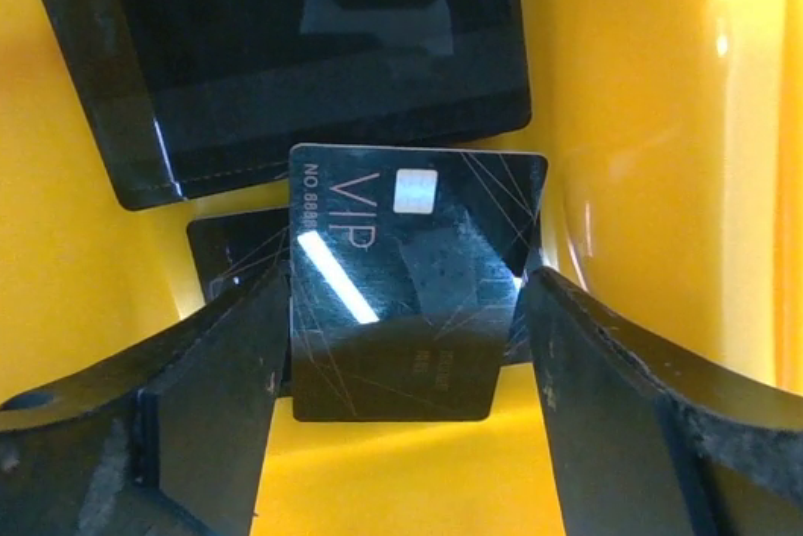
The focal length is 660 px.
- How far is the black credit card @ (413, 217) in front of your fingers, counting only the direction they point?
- About 0.2 inches along the axis.
